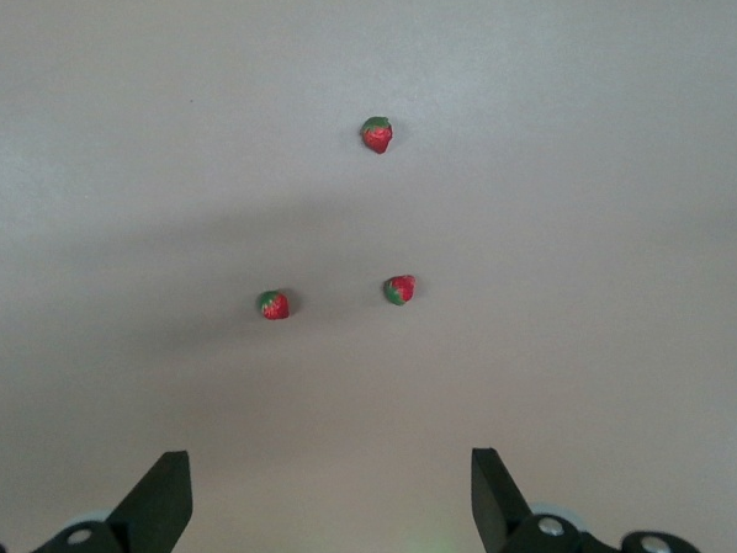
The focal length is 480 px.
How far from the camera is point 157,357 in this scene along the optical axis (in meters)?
0.58

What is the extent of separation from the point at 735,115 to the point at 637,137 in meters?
0.11

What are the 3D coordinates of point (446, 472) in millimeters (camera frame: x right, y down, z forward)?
(105, 263, 636)

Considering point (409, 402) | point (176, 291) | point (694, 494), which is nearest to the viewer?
point (176, 291)

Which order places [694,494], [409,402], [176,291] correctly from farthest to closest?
[694,494] > [409,402] > [176,291]

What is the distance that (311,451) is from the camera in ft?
2.04

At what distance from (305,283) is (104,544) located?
47.1 centimetres

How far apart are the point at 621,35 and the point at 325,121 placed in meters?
0.33

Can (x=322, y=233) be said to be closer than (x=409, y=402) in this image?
Yes

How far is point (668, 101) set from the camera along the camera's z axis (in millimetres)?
527

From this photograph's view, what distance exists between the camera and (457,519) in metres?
0.66

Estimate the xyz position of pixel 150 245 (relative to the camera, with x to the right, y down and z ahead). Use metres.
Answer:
(-0.251, -0.035, 0.545)

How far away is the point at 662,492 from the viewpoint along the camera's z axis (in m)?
0.66

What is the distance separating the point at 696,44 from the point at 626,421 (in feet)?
1.51

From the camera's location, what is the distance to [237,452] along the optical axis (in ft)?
2.03

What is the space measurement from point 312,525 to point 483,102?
0.58 meters

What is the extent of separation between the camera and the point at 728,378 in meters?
0.62

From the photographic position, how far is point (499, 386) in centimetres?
61.3

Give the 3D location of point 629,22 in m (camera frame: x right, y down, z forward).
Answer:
(0.274, -0.267, 0.503)

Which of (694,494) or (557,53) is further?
(694,494)

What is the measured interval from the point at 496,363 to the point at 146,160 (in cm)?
47.8

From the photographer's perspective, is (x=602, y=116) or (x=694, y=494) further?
(x=694, y=494)

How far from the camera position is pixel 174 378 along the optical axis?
0.59 m
